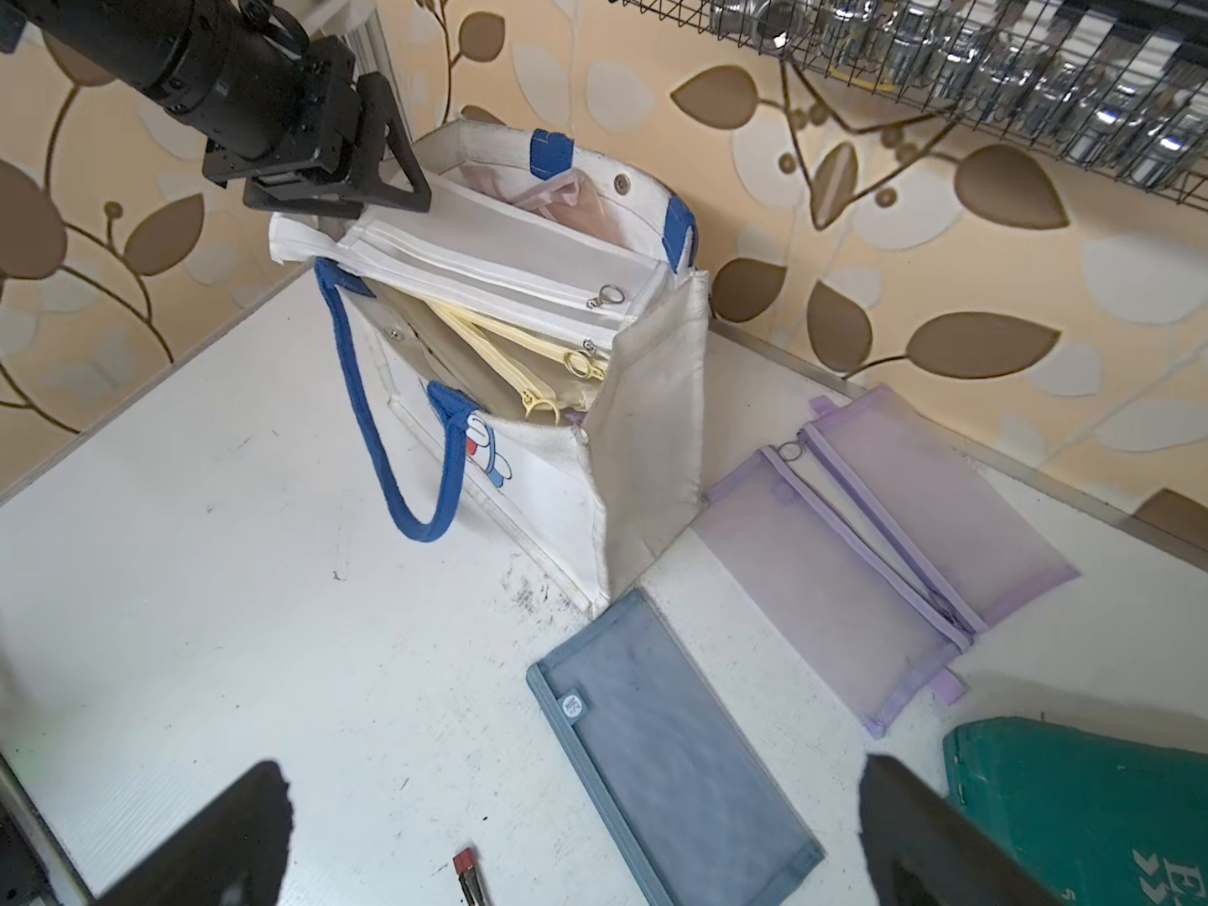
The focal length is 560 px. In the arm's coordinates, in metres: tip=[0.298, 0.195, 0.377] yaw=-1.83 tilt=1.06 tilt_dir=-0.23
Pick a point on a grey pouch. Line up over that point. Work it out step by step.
Grey pouch: at (677, 784)
Going straight down, the gripper lands at: (590, 863)
Offset right in the picture ≈ 0.066 m
Offset up in the picture ≈ 0.048 m
Picture right, in the arm's axes = (cos(yaw), sin(yaw)) = (cos(-1.83), sin(-1.83)) = (-0.256, -0.967)
Picture up, in the arm's axes = (-sin(yaw), cos(yaw)) = (0.967, -0.256)
Move = offset right × picture right + offset up × picture up = 0.066 × (-0.256, -0.967) + 0.048 × (0.967, -0.256) = (0.030, -0.076) m
Target = tip + move = (0.298, 0.195) + (0.030, -0.076) = (0.328, 0.119) m
Length of the move = √(0.030² + (-0.076)²) = 0.082 m
Lined up to begin with (within 0.02 m)? 0.082 ≥ 0.02, so no
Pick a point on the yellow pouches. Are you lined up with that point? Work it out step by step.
Yellow pouches: at (528, 356)
Going straight down, the gripper lands at: (590, 863)
Offset right in the picture ≈ -0.034 m
Offset up in the picture ≈ 0.260 m
Picture right, in the arm's axes = (cos(yaw), sin(yaw)) = (cos(-1.83), sin(-1.83)) = (-0.256, -0.967)
Picture up, in the arm's axes = (-sin(yaw), cos(yaw)) = (0.967, -0.256)
Move = offset right × picture right + offset up × picture up = -0.034 × (-0.256, -0.967) + 0.260 × (0.967, -0.256) = (0.260, -0.034) m
Target = tip + move = (0.298, 0.195) + (0.260, -0.034) = (0.558, 0.161) m
Length of the move = √(0.260² + (-0.034)²) = 0.262 m
Lined up (within 0.02 m)? 0.262 ≥ 0.02, so no
